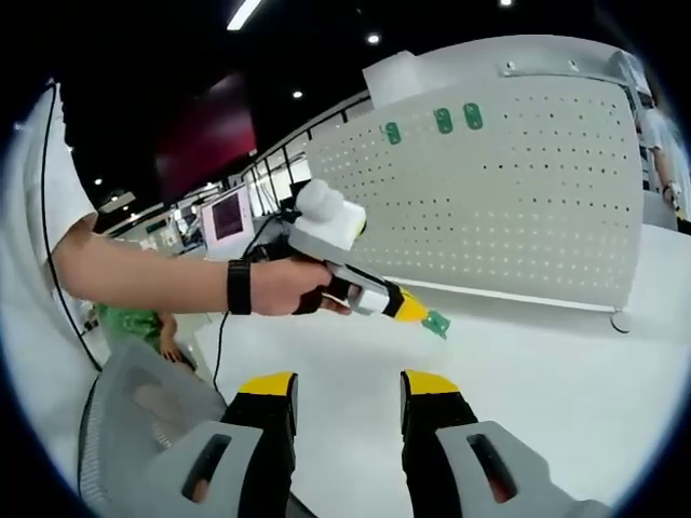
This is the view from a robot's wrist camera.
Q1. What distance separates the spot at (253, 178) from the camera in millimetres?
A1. 5681

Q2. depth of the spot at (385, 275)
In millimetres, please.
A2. 536

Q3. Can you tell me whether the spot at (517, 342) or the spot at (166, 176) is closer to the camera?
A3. spot at (517, 342)

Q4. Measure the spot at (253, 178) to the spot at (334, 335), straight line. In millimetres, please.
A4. 6481

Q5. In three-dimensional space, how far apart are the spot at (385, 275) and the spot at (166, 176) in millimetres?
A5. 987

